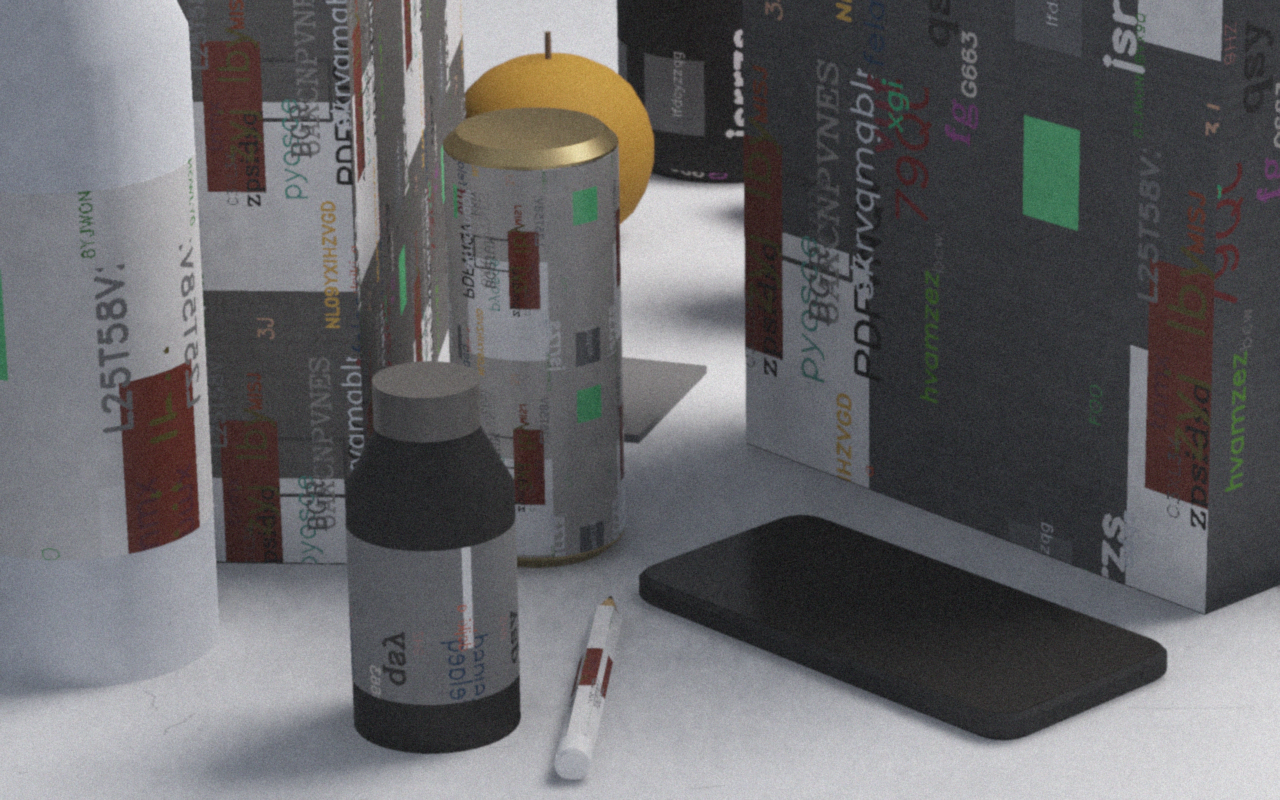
<question>Tell me the distance between the camera and the bottle seen at 432,568. Use cm.</question>
<answer>It's 126 cm away.</answer>
<question>Next, the distance between the bottle seen at 432,568 and the can seen at 542,317. Use cm.</question>
<answer>Straight line: 14 cm.</answer>
<question>What's the as-the-crow-flies distance from the phone seen at 905,626 to the pencil seen at 588,693 in cm?</question>
<answer>It comes to 10 cm.</answer>
<question>Quick one: depth of the pencil seen at 588,693 in cm?</question>
<answer>I'd say 130 cm.</answer>
<question>The phone seen at 905,626 — depth in cm?</question>
<answer>I'd say 134 cm.</answer>
<question>Length of the straight line joining the spot at 873,568 and the spot at 314,555 in cm?</question>
<answer>approx 17 cm</answer>
